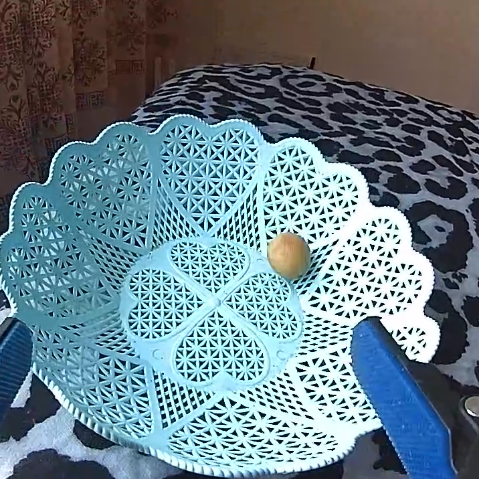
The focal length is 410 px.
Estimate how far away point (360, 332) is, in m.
0.108
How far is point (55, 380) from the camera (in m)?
0.134
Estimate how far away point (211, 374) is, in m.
0.196
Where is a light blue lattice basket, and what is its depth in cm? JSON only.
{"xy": [167, 336], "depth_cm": 20.8}
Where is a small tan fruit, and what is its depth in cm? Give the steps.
Position in the image: (286, 254)
Endpoints: (273, 239), (305, 271)
Apparent size = sqrt((305 - 273)**2 + (271 - 239)**2) = 45 px
True size ~ 2.8 cm
Depth = focal length * true size / apparent size = 410 * 2.8 / 45 = 25.5 cm
